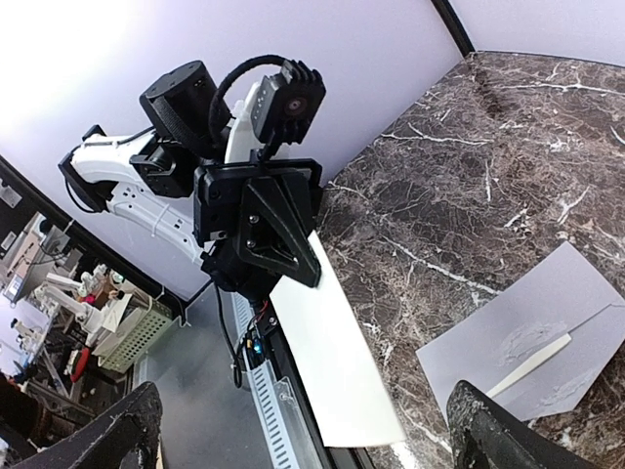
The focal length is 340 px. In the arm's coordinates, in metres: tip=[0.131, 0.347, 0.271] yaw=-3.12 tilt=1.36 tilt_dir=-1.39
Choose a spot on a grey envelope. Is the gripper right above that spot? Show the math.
Grey envelope: pixel (562, 297)
Going straight down, the gripper lands at: (407, 445)
Error right in the image ≈ 0.138 m
Error up in the image ≈ 0.126 m
Image right, in the arm's axes = (cos(yaw), sin(yaw)) = (cos(-3.12), sin(-3.12)) = (-1.000, -0.022)
Image up, in the arm's axes = (-sin(yaw), cos(yaw)) = (0.022, -1.000)
Move = error right · image right + error up · image up = 0.138 · (-1.000, -0.022) + 0.126 · (0.022, -1.000) = (-0.135, -0.129) m
New position = tip + move = (0.131, 0.347) + (-0.135, -0.129) = (-0.004, 0.218) m
Length of the move = √((-0.135)² + (-0.129)²) = 0.187 m
Lined up (within 0.02 m)? 0.187 ≥ 0.02, so no
